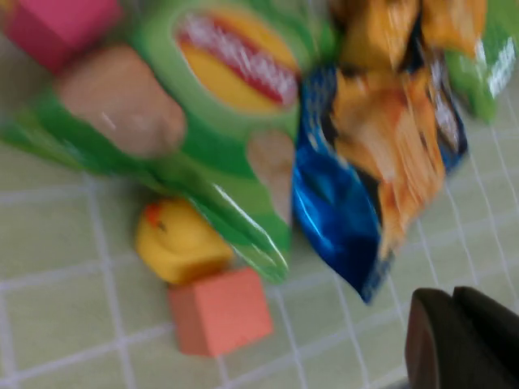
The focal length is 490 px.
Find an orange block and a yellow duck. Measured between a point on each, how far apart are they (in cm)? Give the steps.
Orange block: at (219, 312), depth ≈ 23.7 cm
Yellow duck: at (180, 241), depth ≈ 23.6 cm
Difference across the image ≈ 3.9 cm
Depth difference = 23.7 − 23.6 = 0.1 cm
Distance = √(difference across the image² + depth difference²) = √(3.9² + 0.1²) = 3.9 cm
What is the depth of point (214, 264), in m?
0.254
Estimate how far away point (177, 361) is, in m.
0.256
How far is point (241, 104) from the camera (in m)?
0.225
